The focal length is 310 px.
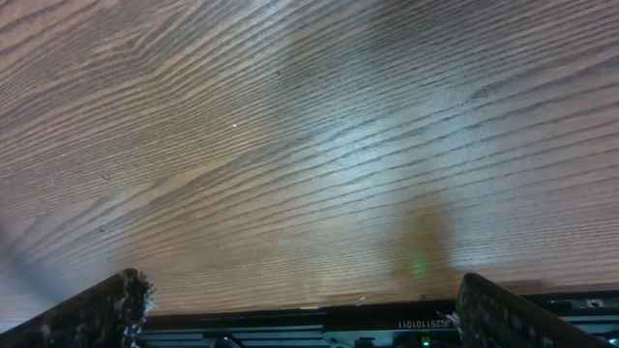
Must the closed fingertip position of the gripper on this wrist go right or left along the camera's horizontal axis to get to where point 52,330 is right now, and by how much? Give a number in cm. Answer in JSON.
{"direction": "left", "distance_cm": 4.8}

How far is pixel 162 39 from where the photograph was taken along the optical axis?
173 millimetres

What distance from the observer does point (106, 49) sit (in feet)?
0.60

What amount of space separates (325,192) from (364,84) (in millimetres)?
86

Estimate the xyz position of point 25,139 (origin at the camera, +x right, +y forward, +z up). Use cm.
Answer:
(-22.3, 24.7, 2.6)

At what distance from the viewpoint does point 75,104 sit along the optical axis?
0.703 feet

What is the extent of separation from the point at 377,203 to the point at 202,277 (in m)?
0.22

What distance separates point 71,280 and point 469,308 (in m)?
0.49

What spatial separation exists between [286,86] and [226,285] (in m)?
0.25

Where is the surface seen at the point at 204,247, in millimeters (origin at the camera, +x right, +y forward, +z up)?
(-98, 302, -73)

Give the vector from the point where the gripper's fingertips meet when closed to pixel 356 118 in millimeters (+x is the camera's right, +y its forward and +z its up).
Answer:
(29, 89, 67)

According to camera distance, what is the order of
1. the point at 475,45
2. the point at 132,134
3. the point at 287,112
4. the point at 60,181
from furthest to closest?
the point at 60,181, the point at 132,134, the point at 287,112, the point at 475,45

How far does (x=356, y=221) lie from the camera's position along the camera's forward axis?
0.24 meters

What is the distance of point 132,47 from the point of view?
0.589 ft

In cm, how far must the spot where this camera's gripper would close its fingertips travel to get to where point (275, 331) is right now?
30.6

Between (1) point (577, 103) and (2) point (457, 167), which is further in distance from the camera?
(2) point (457, 167)

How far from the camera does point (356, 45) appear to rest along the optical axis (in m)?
0.16

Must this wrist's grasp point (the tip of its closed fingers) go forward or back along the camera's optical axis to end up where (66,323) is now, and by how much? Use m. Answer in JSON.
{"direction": "back", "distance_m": 0.032}

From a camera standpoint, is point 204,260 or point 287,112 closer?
point 287,112

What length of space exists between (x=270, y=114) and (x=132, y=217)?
18.8 cm

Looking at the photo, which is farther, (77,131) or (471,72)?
(77,131)

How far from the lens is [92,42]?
0.596ft

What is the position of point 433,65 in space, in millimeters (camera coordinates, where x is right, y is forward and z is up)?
(64, 157, 54)

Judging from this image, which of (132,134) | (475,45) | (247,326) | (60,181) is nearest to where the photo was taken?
(475,45)

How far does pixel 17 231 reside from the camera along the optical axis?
34.7 centimetres

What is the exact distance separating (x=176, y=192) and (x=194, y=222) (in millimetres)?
36

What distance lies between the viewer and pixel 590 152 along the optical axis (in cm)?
17.1
